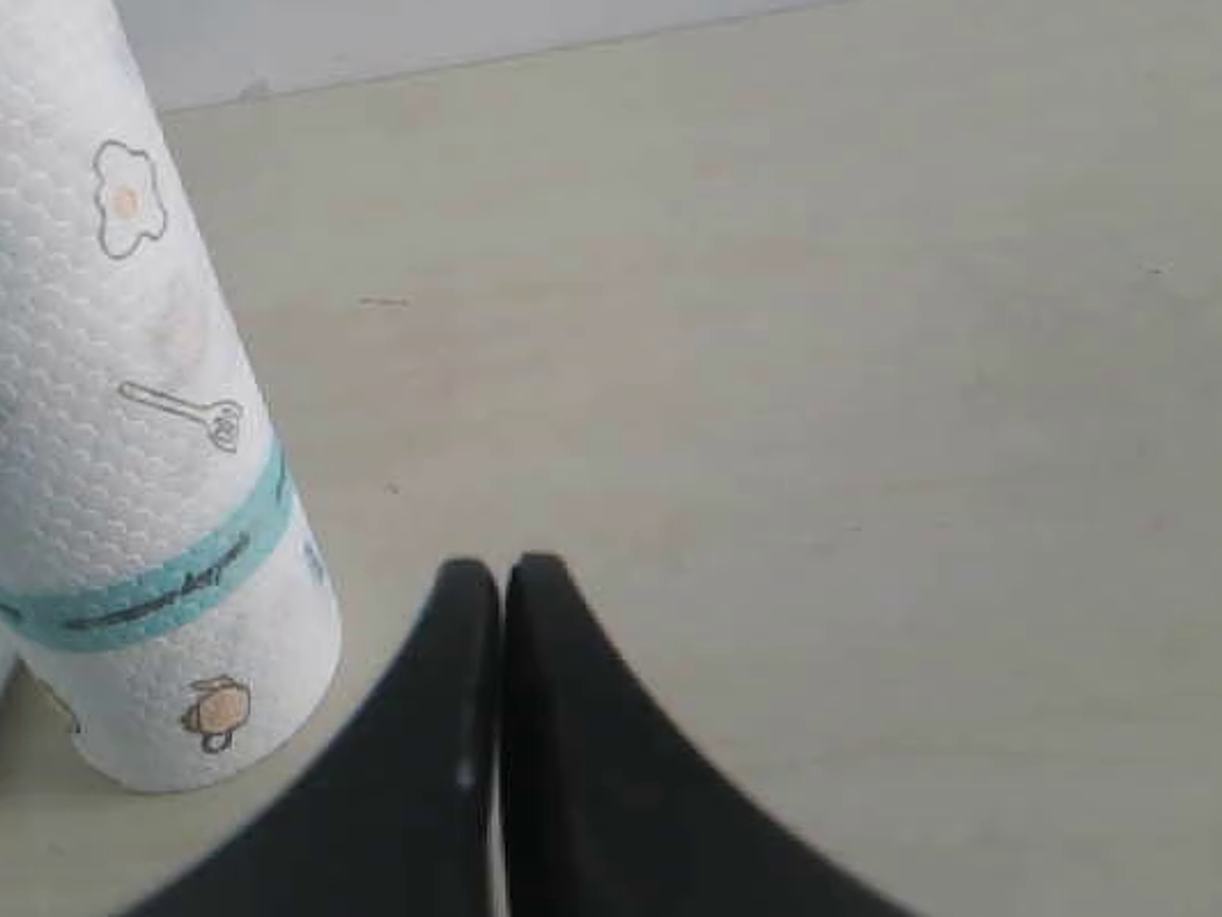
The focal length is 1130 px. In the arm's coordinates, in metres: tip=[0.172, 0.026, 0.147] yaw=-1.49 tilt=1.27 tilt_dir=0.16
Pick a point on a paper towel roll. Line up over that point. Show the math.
Paper towel roll: at (53, 313)
Where the gripper would land: below the picture
Error right in the picture: about -0.097 m
Error up in the picture: about 0.110 m
Picture right, in the arm's axes = (cos(yaw), sin(yaw)) = (cos(-1.49), sin(-1.49)) = (0.081, -0.997)
Picture up, in the arm's axes = (-sin(yaw), cos(yaw)) = (0.997, 0.081)
Move = error right * picture right + error up * picture up = -0.097 * (0.081, -0.997) + 0.110 * (0.997, 0.081) = (0.102, 0.106) m
Goal = tip + move = (0.172, 0.026) + (0.102, 0.106) = (0.274, 0.132) m
Distance to move = sqrt(0.102^2 + 0.106^2) = 0.147 m
Lined up to begin with (within 0.02 m)? 0.147 >= 0.02, so no
